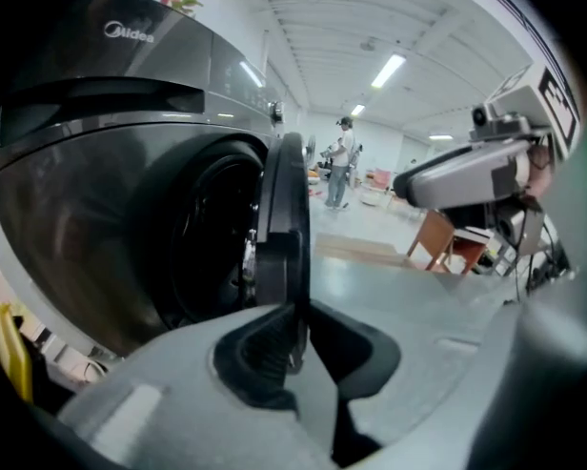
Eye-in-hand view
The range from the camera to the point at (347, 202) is 3.0 m.
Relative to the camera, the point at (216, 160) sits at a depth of 0.2 m.
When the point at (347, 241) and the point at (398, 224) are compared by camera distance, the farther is the point at (398, 224).
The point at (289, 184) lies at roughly 0.1 m from the camera.
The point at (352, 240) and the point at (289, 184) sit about 1.5 m from each other.
